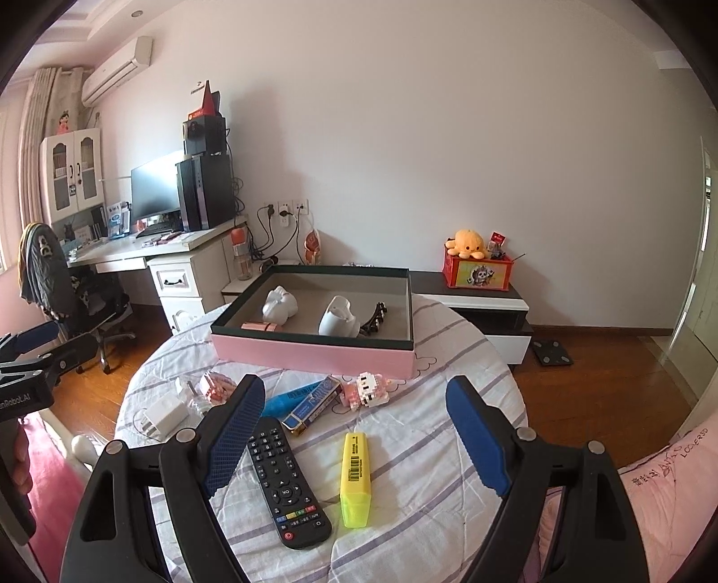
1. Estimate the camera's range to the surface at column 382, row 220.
about 1.40 meters
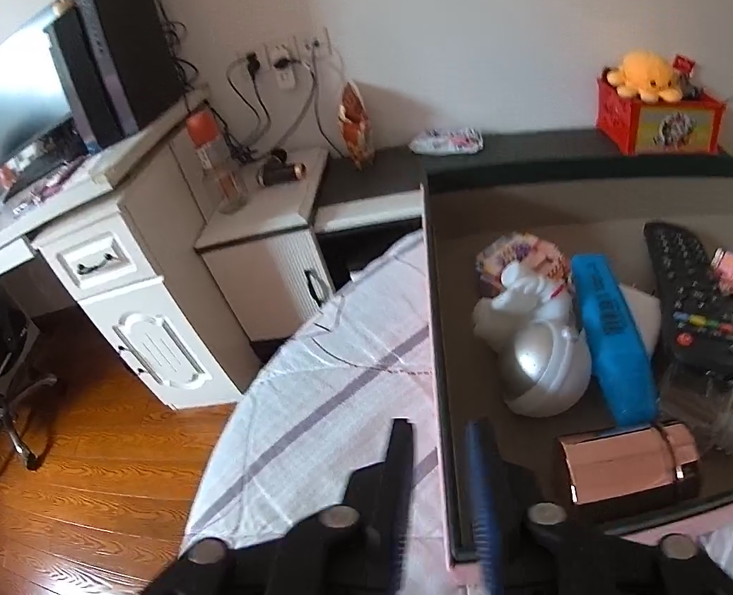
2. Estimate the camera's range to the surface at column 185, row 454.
about 1.11 meters
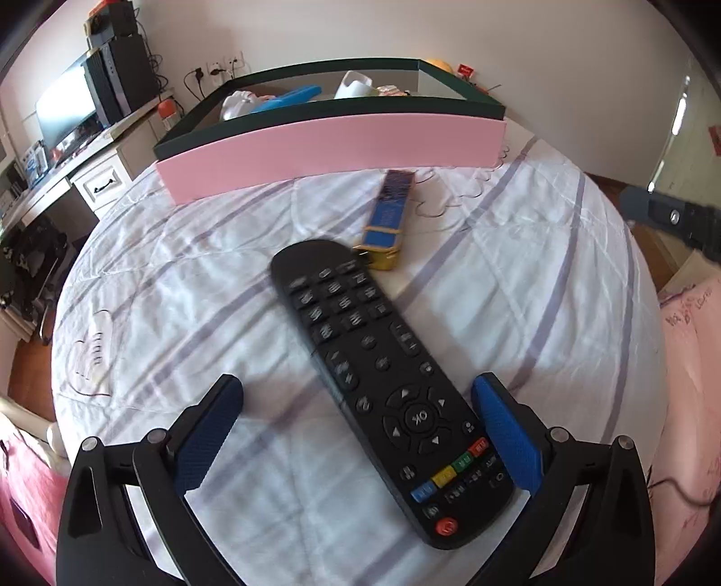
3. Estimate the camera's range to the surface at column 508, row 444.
about 0.07 meters
